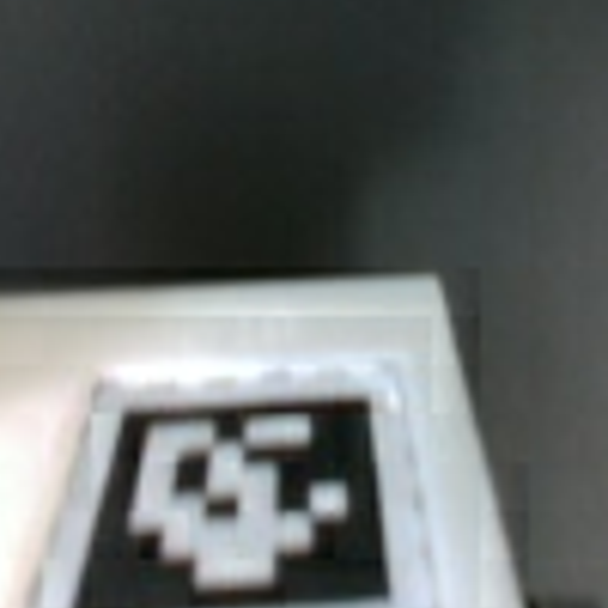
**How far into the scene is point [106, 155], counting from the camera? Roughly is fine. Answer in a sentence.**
Its depth is about 11 cm.

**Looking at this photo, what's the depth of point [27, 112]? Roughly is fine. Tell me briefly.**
Roughly 11 cm.

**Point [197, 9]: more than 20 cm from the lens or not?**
No.

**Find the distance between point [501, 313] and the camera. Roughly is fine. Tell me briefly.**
11 cm from the camera.

